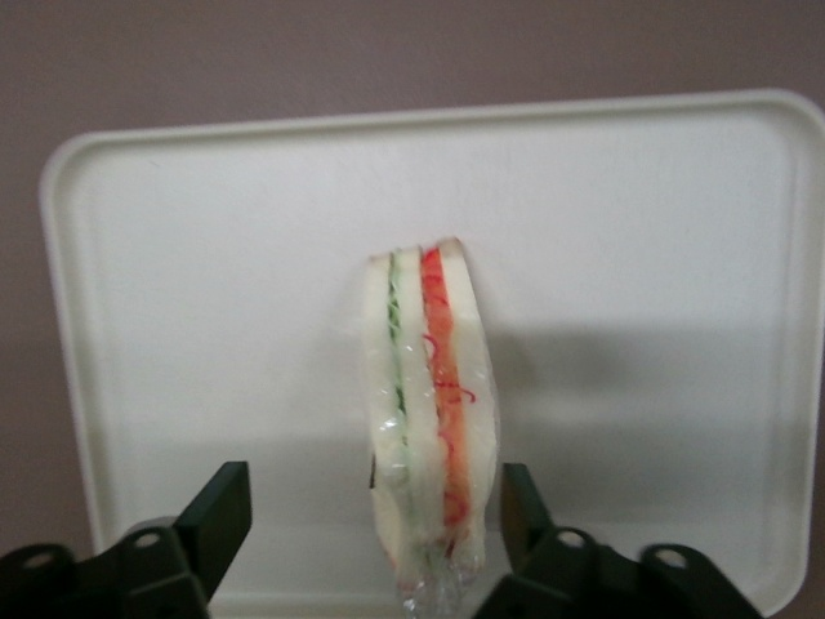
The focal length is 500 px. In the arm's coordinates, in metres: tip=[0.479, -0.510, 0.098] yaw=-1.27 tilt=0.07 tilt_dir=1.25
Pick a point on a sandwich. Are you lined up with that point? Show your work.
Sandwich: at (432, 401)
Going straight down, the gripper lands at: (386, 448)
Gap right in the picture: about 0.016 m
Gap up in the picture: about 0.016 m
Picture right, in the arm's axes = (cos(yaw), sin(yaw)) = (cos(-1.27), sin(-1.27)) = (0.296, -0.955)
Picture up, in the arm's axes = (-sin(yaw), cos(yaw)) = (0.955, 0.296)
Move = gap right * picture right + gap up * picture up = 0.016 * (0.296, -0.955) + 0.016 * (0.955, 0.296) = (0.020, -0.011) m
New position = tip + move = (0.479, -0.510) + (0.020, -0.011) = (0.499, -0.521) m
Length of the move = sqrt(0.020^2 + (-0.011)^2) = 0.023 m
Lined up (within 0.02 m)? 0.023 >= 0.02, so no
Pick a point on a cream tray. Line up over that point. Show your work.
Cream tray: at (195, 324)
Going straight down, the gripper lands at: (386, 448)
Gap right in the picture: about -0.109 m
Gap up in the picture: about 0.036 m
Picture right, in the arm's axes = (cos(yaw), sin(yaw)) = (cos(-1.27), sin(-1.27)) = (0.296, -0.955)
Picture up, in the arm's axes = (-sin(yaw), cos(yaw)) = (0.955, 0.296)
Move = gap right * picture right + gap up * picture up = -0.109 * (0.296, -0.955) + 0.036 * (0.955, 0.296) = (0.002, 0.115) m
New position = tip + move = (0.479, -0.510) + (0.002, 0.115) = (0.481, -0.395) m
Length of the move = sqrt(0.002^2 + 0.115^2) = 0.115 m
Lined up already (within 0.02 m)? 0.115 >= 0.02, so no
